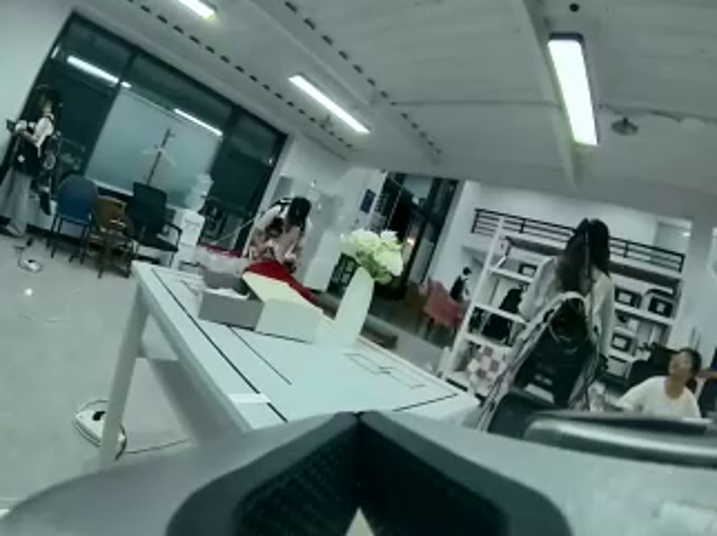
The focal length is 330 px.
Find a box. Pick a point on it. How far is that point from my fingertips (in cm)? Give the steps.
Where the fingertips would meet: at (369, 397), depth ≈ 11.0 cm
Box: at (266, 305), depth ≈ 66.7 cm
Ahead = object depth - fingertip depth = 66.7 - 11.0 = 55.7 cm
Right of the fingertips ≈ -17.2 cm
Down from the fingertips ≈ 7.5 cm
Total distance = √(ahead² + right² + down²) = √(55.7² + (-17.2)² + 7.5²) = 58.8 cm
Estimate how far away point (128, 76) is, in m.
3.46
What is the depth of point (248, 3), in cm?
238.1
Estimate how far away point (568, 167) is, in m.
3.07
